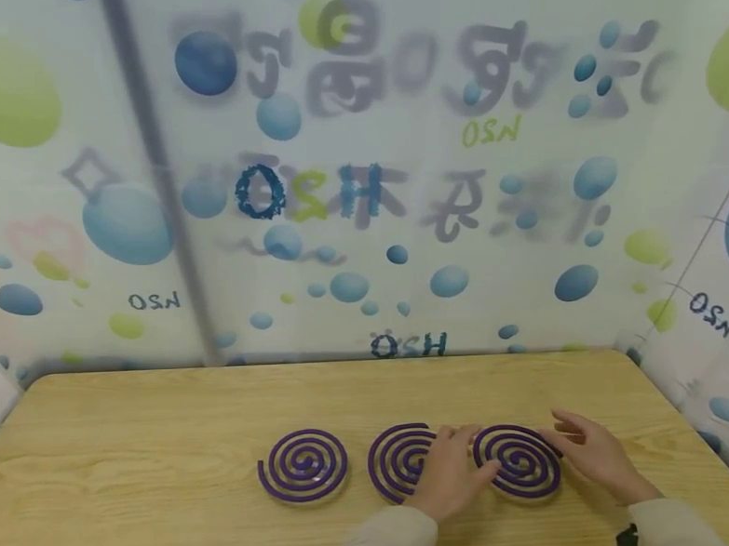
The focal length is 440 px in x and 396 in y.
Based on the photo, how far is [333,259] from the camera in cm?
65.8

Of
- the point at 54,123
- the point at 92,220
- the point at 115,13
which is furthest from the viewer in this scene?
the point at 92,220

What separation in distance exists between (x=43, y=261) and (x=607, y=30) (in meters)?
0.782

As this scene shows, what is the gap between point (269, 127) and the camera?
0.550 meters

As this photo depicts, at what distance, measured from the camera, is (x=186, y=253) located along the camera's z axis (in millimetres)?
606

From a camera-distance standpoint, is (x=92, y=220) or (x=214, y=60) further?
(x=92, y=220)

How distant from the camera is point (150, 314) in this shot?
0.660m

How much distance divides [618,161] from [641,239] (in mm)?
129

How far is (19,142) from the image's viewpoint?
49.7 centimetres

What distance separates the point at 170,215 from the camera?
0.567 m

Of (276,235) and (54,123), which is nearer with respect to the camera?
(54,123)

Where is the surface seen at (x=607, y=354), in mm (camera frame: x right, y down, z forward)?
(391, 149, 762)

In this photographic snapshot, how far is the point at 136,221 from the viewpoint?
0.564 meters

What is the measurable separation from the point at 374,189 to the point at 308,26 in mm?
221

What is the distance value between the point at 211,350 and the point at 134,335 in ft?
0.417

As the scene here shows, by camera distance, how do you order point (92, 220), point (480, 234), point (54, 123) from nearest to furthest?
point (54, 123) < point (92, 220) < point (480, 234)

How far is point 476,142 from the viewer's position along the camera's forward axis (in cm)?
57.8

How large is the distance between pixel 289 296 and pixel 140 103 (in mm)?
356

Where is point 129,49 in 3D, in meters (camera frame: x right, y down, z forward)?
(-0.251, -0.266, 0.456)

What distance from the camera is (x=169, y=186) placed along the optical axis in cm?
54.9

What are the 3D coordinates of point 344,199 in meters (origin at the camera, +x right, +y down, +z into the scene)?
(-0.029, -0.110, 0.606)

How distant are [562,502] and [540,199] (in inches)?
16.45

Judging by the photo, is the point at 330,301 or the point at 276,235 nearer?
the point at 276,235
